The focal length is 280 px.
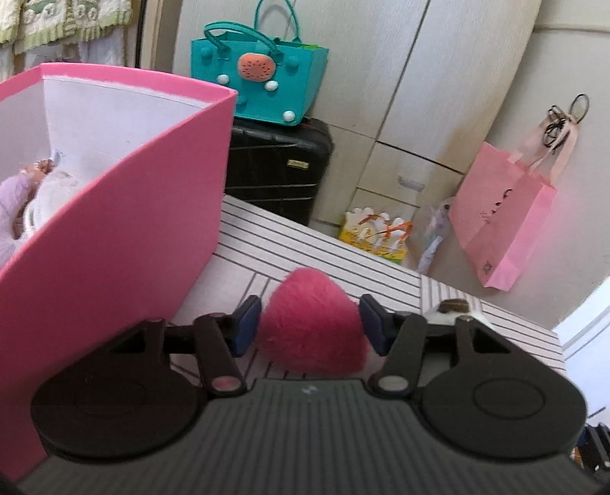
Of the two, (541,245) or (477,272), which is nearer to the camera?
(541,245)

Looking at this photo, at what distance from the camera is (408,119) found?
788 millimetres

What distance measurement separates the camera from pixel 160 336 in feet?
0.255

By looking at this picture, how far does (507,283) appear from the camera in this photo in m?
0.515

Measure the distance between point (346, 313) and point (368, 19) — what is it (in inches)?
31.40

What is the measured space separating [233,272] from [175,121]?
103mm

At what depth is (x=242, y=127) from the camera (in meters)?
0.646

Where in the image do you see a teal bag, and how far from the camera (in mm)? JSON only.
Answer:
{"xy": [263, 76], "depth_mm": 559}

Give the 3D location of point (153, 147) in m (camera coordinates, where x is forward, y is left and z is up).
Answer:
(0.077, 0.049, 0.028)

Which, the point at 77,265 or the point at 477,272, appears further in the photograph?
the point at 477,272

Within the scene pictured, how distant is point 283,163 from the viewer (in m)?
0.690

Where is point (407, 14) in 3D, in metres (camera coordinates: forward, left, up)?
(0.570, -0.273, 0.611)

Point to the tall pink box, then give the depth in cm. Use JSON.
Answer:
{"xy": [114, 244], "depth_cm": 7.4}

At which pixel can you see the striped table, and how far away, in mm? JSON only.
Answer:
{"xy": [343, 255], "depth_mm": 224}

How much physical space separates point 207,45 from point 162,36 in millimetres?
503

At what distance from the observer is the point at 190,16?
2.005 ft

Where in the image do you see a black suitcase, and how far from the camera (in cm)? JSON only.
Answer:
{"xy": [275, 168], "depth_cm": 69.8}

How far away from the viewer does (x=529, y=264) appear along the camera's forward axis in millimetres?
477

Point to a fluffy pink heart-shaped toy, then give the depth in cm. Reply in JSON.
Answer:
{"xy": [313, 335], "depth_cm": 12.7}

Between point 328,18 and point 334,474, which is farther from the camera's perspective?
point 328,18

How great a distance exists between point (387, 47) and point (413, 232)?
639mm

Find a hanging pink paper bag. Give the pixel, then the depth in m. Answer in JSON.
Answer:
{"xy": [496, 213], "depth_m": 0.553}

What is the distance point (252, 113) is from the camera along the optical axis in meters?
0.645
